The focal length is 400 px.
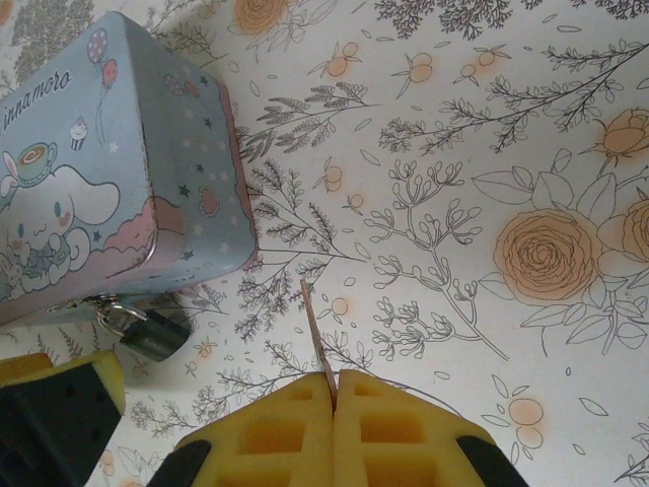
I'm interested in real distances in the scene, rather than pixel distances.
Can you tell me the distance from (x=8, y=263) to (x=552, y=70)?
289 mm

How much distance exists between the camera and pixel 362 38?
0.693 feet

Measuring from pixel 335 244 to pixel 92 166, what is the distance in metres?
0.123

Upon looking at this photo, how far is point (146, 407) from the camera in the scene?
261 mm

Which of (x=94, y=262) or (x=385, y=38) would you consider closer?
(x=94, y=262)

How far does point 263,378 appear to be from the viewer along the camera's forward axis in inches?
8.73

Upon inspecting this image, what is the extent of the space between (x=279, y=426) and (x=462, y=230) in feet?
0.442

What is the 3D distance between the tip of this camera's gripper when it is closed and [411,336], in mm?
101

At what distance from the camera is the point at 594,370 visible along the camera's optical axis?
153mm

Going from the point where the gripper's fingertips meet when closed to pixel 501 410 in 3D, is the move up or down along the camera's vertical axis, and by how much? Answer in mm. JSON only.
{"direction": "down", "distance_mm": 35}

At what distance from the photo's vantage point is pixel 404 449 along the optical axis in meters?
0.061

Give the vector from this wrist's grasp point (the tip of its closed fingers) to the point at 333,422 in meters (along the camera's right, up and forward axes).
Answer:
(0.000, 0.004, -0.025)

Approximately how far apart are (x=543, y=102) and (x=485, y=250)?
0.068m

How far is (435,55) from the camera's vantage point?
0.630 ft

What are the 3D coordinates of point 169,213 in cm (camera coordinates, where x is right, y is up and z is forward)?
(-6.9, 1.3, 17.2)

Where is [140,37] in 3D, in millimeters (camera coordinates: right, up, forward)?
(-92, 101, 192)

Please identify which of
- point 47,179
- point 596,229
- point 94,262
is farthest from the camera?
point 47,179

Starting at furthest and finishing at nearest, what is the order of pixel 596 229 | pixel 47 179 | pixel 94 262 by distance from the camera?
pixel 47 179 > pixel 94 262 > pixel 596 229

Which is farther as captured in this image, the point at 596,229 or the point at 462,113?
the point at 462,113

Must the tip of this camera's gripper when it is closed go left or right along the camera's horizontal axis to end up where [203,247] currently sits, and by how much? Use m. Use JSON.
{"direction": "left", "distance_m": 0.060}

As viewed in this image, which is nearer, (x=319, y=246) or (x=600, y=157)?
(x=600, y=157)

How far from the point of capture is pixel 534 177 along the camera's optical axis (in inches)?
6.63

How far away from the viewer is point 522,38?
175mm

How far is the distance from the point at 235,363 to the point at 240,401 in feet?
0.070

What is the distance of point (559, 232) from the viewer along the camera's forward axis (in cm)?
16.2

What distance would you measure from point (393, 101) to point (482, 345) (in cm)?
12.4

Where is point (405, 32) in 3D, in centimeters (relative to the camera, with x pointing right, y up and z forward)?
(4.0, 10.7, 20.0)
